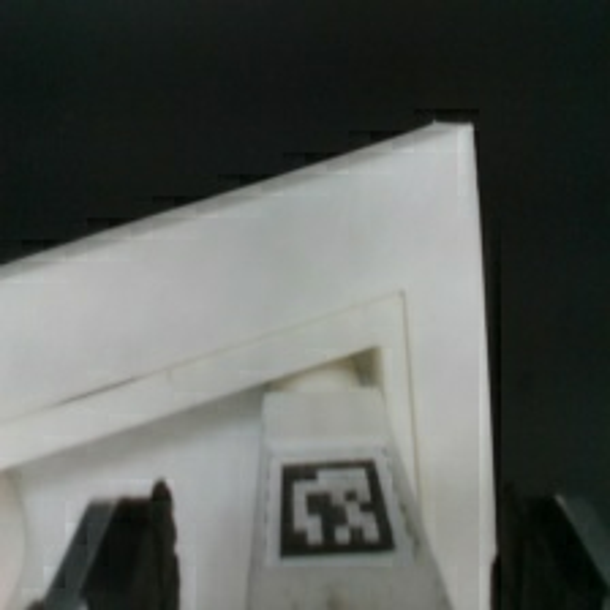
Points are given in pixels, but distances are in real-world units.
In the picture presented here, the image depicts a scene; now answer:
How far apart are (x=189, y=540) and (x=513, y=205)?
12.3 centimetres

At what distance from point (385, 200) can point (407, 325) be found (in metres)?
0.019

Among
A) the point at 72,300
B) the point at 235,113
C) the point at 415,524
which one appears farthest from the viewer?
the point at 235,113

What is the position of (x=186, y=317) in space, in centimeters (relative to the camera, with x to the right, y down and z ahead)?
(-3.1, 0.2, 10.9)

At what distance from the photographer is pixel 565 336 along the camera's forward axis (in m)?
0.144

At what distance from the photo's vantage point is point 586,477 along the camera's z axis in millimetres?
151

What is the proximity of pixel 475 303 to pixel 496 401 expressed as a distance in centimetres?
4.4

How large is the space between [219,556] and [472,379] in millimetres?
89

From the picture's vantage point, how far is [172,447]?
142 mm

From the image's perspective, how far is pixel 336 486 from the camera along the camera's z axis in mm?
87

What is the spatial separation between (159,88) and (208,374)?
52mm

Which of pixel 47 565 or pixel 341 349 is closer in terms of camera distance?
pixel 341 349

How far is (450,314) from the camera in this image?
0.112 m

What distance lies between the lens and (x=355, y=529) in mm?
78

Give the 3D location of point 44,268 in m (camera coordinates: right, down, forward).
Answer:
(-0.065, -0.004, 0.106)

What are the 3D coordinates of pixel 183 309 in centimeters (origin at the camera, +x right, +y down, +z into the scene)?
(-3.2, 0.1, 10.9)

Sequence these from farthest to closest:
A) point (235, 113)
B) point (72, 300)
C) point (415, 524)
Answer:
point (235, 113), point (72, 300), point (415, 524)

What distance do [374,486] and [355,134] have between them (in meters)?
0.068

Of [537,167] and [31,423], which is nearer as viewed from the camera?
[31,423]

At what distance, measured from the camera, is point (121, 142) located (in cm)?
12.9

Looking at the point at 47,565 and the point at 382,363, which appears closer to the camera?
the point at 382,363

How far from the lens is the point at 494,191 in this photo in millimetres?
137

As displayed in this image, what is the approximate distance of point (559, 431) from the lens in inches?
5.83
